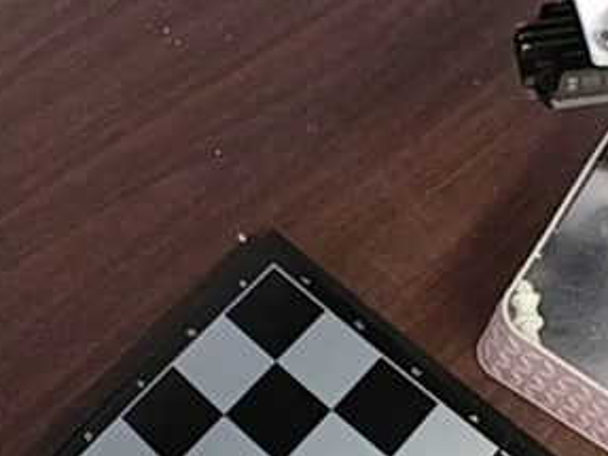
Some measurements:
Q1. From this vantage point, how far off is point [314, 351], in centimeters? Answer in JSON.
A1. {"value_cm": 29.9}

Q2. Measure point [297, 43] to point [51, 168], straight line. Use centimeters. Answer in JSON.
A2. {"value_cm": 15.6}

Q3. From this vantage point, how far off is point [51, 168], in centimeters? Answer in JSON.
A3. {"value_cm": 37.2}

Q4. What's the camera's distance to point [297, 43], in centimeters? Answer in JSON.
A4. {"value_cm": 40.8}

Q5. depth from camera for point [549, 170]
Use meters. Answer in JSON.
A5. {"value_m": 0.360}

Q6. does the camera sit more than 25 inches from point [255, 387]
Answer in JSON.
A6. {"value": false}

